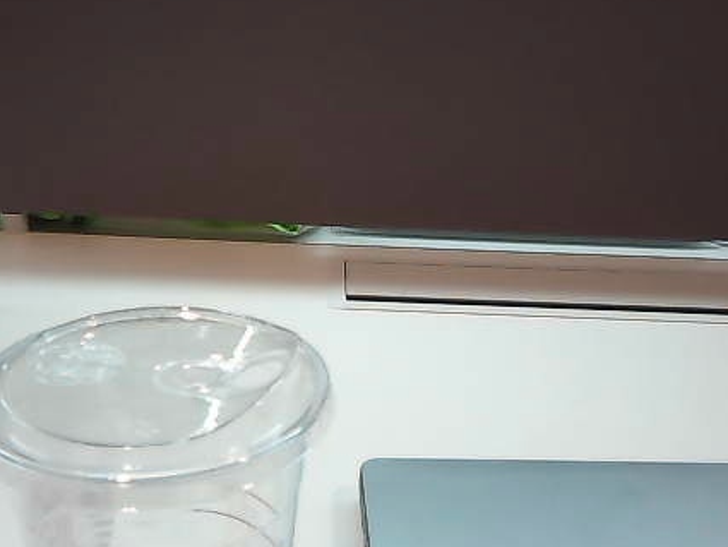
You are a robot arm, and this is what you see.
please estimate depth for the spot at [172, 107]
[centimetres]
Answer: The spot at [172, 107] sits about 69.4 cm away.
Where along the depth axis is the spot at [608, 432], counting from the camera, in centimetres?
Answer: Around 46.6 cm.
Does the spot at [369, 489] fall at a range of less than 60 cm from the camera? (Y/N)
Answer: Y
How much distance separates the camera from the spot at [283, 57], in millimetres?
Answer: I'd estimate 679 mm.
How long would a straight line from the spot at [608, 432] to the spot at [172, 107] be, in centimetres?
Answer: Roughly 45.9 cm.
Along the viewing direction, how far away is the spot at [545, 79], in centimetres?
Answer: 69.1 cm or so.
